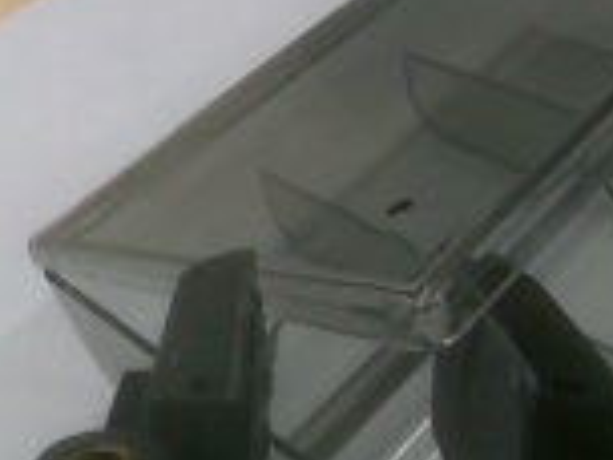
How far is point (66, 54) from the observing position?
332mm

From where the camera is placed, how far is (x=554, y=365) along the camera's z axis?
79 mm

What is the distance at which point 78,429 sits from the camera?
0.21 m

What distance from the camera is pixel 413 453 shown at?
188 millimetres

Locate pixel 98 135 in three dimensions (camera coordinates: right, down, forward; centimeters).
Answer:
(-7.0, -3.2, 29.2)

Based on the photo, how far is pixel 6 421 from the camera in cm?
21.0

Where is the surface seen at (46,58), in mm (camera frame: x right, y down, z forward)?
(-100, -65, 332)

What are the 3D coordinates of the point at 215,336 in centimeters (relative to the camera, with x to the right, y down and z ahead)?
(-0.9, 1.0, 8.5)

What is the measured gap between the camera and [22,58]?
33.5 centimetres

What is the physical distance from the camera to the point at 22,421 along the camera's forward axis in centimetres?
21.0

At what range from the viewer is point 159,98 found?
0.992ft

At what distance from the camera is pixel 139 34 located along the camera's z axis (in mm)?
335
